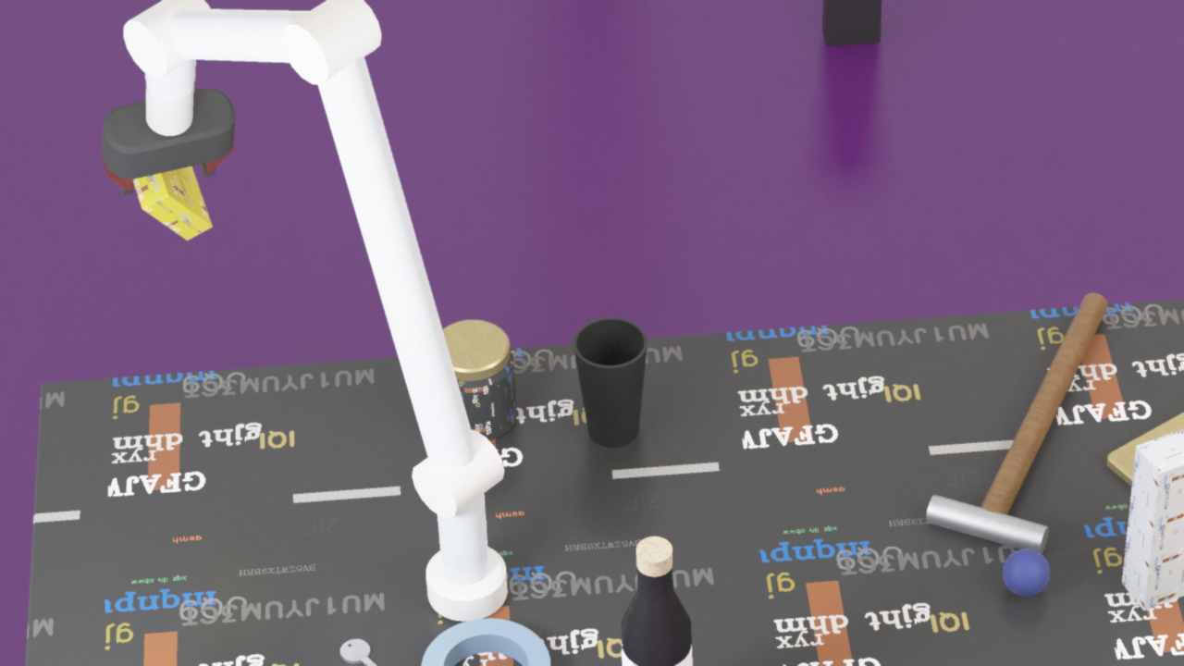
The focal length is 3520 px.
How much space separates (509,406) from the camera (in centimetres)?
335.0

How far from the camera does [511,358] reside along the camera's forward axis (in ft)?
10.942

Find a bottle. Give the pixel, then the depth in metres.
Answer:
[656,612], 2.960 metres

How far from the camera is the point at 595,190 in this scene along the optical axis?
4.801 m

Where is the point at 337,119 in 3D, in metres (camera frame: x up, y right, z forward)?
(0.176, -0.211, 2.904)

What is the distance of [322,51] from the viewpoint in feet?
9.335

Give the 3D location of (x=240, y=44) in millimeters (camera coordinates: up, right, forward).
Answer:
(240, -293, 2929)

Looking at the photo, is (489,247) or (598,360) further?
(489,247)

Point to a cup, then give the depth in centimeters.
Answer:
[611,378], 328.1 centimeters

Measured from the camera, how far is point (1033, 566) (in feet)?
10.396

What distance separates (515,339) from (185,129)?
1502 millimetres

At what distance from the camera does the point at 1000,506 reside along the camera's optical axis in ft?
10.657

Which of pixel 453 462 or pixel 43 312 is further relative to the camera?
pixel 43 312

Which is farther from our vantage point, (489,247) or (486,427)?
(489,247)

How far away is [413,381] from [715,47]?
2.061 m

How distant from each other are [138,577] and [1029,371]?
0.881 metres

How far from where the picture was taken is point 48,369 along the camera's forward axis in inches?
179.84

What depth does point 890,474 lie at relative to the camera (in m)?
3.316

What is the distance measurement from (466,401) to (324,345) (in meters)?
1.288
